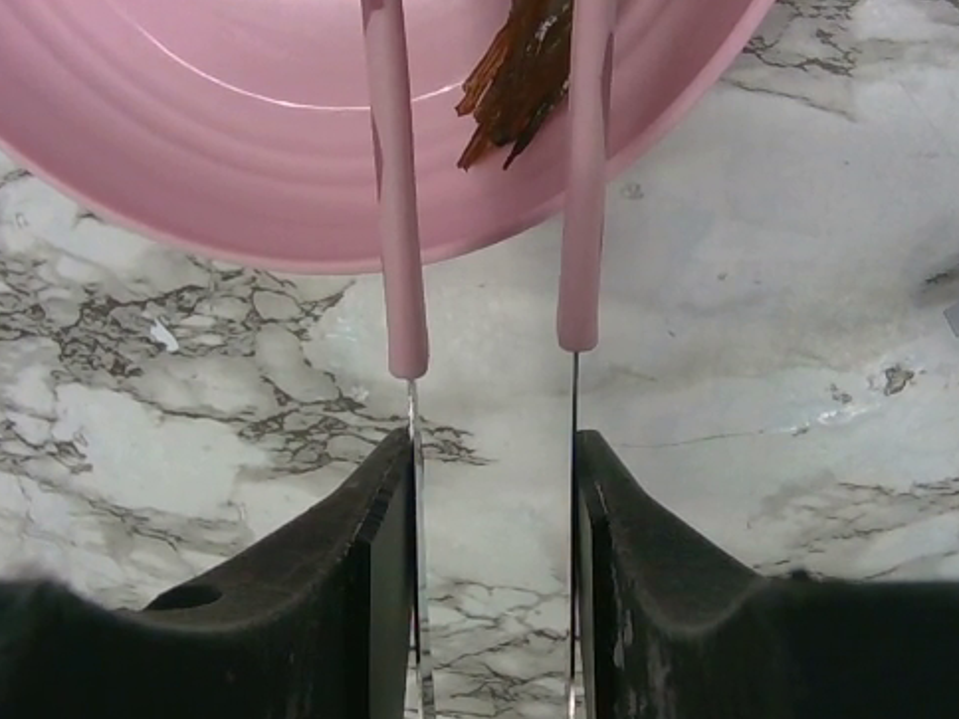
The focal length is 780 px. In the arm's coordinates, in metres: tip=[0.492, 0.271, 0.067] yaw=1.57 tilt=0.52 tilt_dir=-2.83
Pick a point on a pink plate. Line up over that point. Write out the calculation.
Pink plate: at (143, 22)
Going straight down, the gripper lands at: (543, 355)
Gap right in the picture ≈ -0.086 m
Gap up in the picture ≈ 0.078 m
Picture right, in the arm's axes = (cos(yaw), sin(yaw)) = (cos(1.57), sin(1.57)) = (0.001, 1.000)
Picture up, in the arm's axes = (-sin(yaw), cos(yaw)) = (-1.000, 0.001)
Move = gap right * picture right + gap up * picture up = -0.086 * (0.001, 1.000) + 0.078 * (-1.000, 0.001) = (-0.078, -0.086) m
New position = tip + move = (0.492, 0.271) + (-0.078, -0.086) = (0.414, 0.185) m
Distance to move = sqrt((-0.078)^2 + (-0.086)^2) = 0.116 m
Lined up before moving (within 0.02 m)? 0.116 >= 0.02, so no
